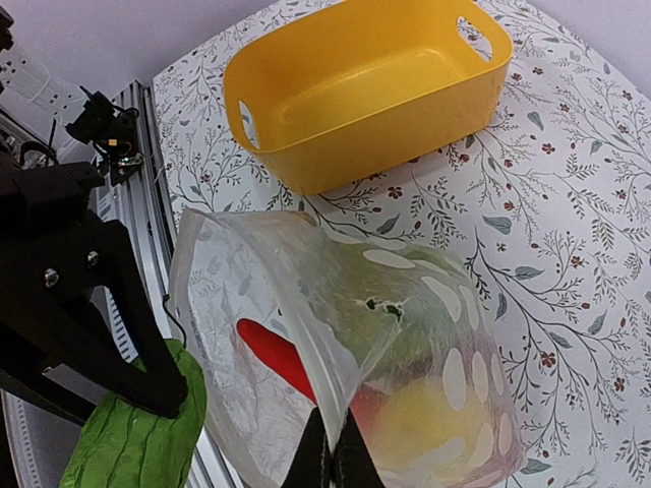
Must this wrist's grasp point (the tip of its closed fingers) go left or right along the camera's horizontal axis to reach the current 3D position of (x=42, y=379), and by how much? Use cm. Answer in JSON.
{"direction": "left", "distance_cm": 12.0}

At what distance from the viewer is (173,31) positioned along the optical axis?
2.061ft

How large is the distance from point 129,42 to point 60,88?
292 mm

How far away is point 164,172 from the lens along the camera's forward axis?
513mm

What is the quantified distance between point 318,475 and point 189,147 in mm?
541

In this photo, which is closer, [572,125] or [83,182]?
[83,182]

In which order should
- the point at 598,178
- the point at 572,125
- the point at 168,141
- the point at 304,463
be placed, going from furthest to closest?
1. the point at 168,141
2. the point at 572,125
3. the point at 598,178
4. the point at 304,463

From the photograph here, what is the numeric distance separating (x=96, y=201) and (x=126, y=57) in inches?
14.05

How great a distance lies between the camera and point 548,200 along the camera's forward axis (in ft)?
1.078

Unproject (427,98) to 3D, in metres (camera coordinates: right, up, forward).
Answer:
(0.090, 0.129, 0.284)

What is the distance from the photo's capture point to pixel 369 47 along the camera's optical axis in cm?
43.6

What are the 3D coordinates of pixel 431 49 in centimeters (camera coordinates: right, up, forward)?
(15.2, 27.9, 43.5)

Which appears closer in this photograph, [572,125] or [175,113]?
[572,125]

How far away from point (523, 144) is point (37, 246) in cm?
44.6

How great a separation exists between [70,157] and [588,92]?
3.335 ft

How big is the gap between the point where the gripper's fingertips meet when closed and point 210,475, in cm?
33.9

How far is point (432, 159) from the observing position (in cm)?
38.6

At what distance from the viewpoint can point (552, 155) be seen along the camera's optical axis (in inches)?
13.57

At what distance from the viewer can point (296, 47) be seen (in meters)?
0.412

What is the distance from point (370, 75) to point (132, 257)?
0.435 m

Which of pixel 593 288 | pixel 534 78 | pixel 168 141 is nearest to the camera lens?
pixel 593 288

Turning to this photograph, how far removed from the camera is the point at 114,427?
89mm

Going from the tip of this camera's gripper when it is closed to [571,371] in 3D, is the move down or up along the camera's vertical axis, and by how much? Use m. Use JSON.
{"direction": "down", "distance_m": 0.074}

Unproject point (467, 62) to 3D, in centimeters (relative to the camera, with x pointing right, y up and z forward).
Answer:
(18.4, 23.5, 38.8)

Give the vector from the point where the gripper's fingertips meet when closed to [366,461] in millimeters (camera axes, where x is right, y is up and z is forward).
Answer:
(7, 5, -29)

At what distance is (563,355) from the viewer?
0.888 feet

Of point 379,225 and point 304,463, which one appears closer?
point 304,463
